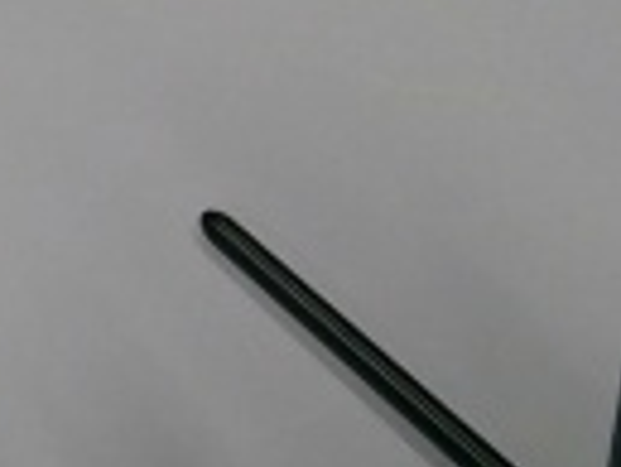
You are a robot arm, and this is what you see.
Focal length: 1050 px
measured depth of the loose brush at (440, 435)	17 centimetres.
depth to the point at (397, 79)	21 centimetres.
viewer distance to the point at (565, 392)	18 centimetres.
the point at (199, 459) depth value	17 centimetres.
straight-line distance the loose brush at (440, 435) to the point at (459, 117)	7 centimetres.
